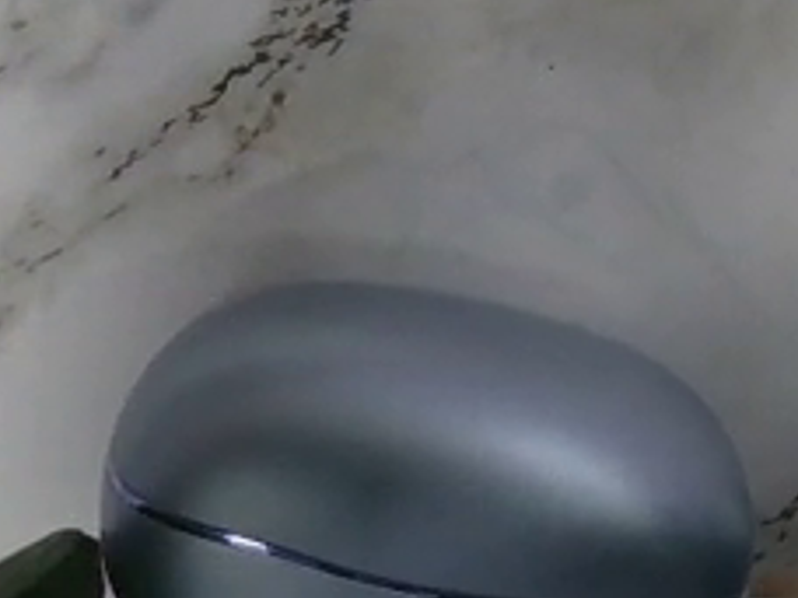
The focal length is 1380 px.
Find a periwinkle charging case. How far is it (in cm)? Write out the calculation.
Position in the image: (411, 515)
Endpoints: (110, 466), (745, 571)
Span in the image = sqrt((745 - 110)^2 + (571 - 466)^2) = 644 px
Physical span ≈ 6.0 cm
Depth = focal length * physical span / span in the image = 1380 * 6.0 / 644 = 12.9 cm
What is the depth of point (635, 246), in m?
0.14
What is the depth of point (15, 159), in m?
0.13
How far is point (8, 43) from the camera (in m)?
0.13
